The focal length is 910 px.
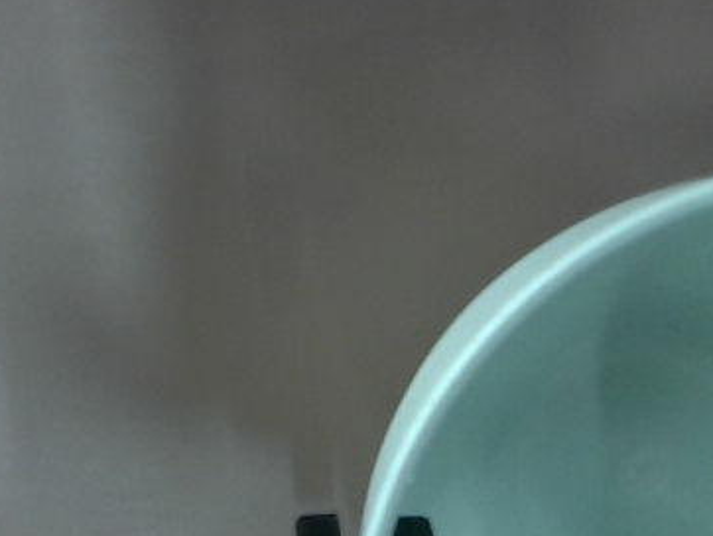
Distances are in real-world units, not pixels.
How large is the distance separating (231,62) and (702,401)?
0.368 ft

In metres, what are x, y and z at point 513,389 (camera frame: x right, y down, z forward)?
(0.030, 0.023, 0.176)

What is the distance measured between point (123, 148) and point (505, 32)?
7.4 centimetres

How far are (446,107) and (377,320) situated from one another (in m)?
0.04

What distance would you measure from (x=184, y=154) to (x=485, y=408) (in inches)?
2.92

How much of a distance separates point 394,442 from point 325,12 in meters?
0.08

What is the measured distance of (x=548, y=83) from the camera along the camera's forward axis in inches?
6.92

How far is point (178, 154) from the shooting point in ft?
0.55

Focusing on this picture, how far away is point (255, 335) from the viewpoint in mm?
176

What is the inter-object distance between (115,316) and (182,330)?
13mm

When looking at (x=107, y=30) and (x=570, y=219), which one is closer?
(x=107, y=30)

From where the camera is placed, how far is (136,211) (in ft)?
0.55

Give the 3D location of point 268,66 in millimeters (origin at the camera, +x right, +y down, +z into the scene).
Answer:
(-16, -37, 166)

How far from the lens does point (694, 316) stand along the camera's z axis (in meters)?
0.18

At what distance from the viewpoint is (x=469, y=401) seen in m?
0.17

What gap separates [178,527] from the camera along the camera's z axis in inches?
7.12

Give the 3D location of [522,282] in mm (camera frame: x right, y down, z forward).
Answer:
(28, 2, 155)

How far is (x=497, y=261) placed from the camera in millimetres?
181

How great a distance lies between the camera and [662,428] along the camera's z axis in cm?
18.5
